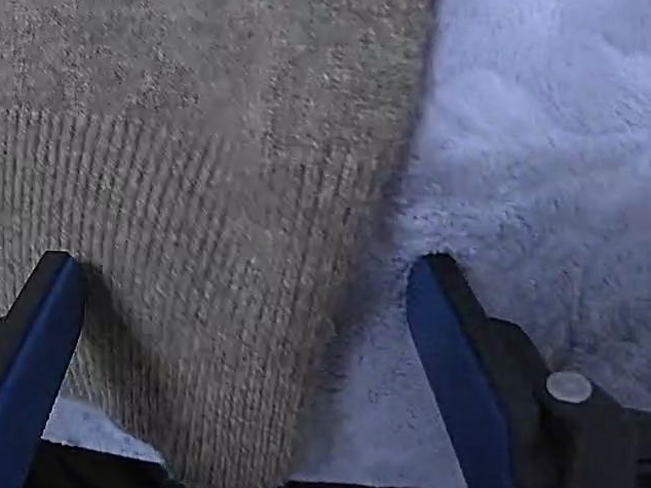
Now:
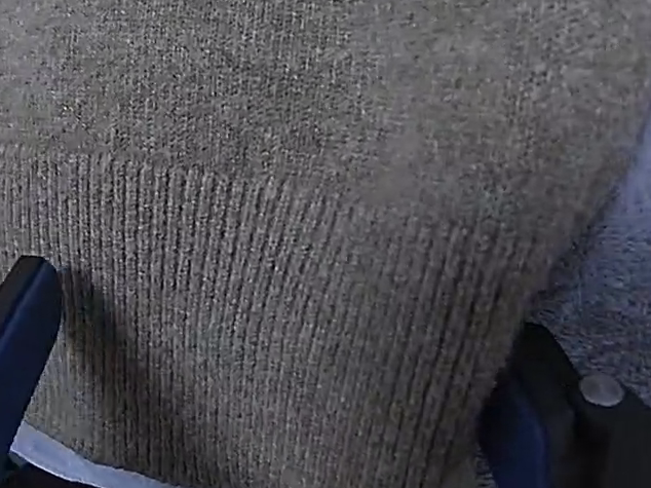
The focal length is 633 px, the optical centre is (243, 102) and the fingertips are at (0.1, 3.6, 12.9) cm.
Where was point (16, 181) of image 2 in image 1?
out of view
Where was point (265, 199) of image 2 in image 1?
[78, 127]
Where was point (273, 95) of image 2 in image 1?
[86, 41]
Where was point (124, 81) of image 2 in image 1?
out of view
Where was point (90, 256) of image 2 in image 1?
out of view
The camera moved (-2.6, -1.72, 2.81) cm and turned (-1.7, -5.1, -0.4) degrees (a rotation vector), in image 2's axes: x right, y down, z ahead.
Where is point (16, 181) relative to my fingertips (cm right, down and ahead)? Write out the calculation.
Same point in image 1: out of view, so can't triangulate
Estimated depth: about 14.0 cm
Right of the camera: about -5.3 cm
Down from the camera: about 1.8 cm
Offset = (right, down, depth) - fingertips = (-5.3, 1.8, 14.0) - (0.1, 3.6, 12.9) = (-5.4, -1.8, 1.1) cm
Is that point where the fingertips would close? no
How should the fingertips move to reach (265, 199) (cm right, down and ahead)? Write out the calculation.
Same point in image 1: (78, 127)
Lens distortion: small
With the camera's turn undone = (78, 127) rotated by (1.7, 5.1, 0.4) degrees = (137, 107)
Shift in x = 137 - 265 = -128 px
Pixels from centre = 137 - 243 = -106 px
Depth = (focal length * move right - pixels from centre * move ahead) / shift = (633 * (-2.6) - (-106) * 2.81) / (-128) = (-1645.8 - (-297.86)) / (-128) = -1347.94 / (-128) = 10.5 cm
Right of the camera = (x - centre x) * depth / focal length = (265 - 243) * 10.5 / 633 = 0.4 cm
Down from the camera = (y - centre y) * depth / focal length = (199 - 102) * 10.5 / 633 = 1.6 cm
Offset = (right, down, depth) - fingertips = (0.4, 1.6, 10.5) - (0.1, 3.6, 12.9) = (0.3, -2.0, -2.4) cm
Is that point where the fingertips would close? no
